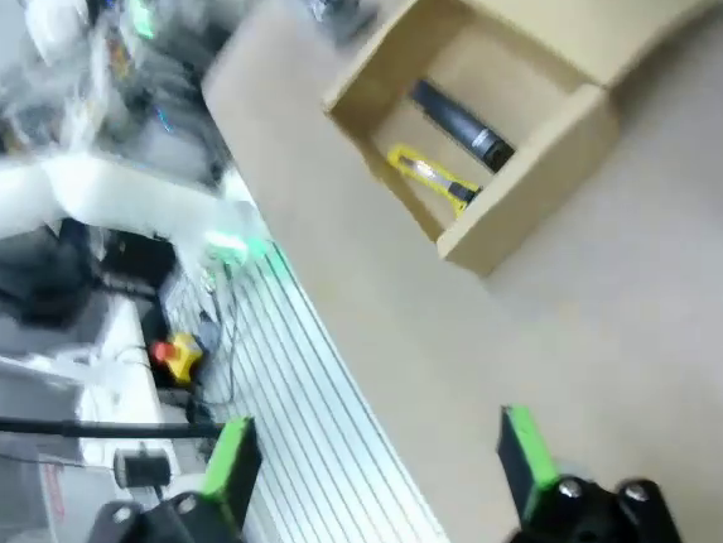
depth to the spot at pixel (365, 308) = 49.1 cm
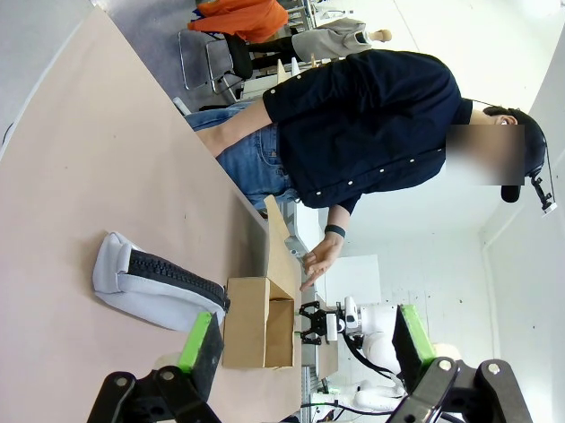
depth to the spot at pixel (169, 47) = 206.9 cm
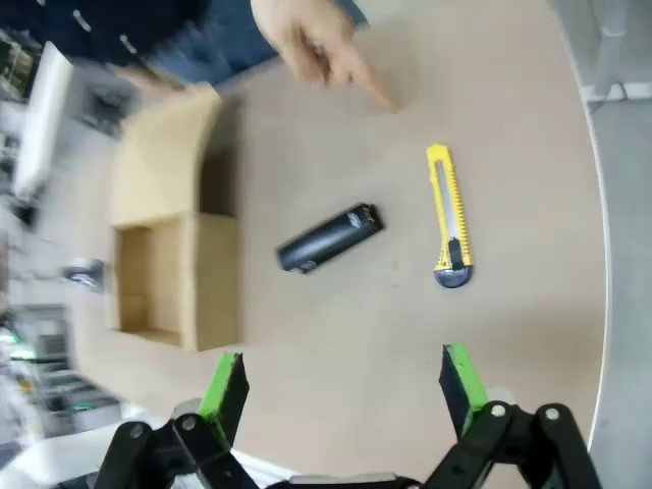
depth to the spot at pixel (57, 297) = 270.3 cm
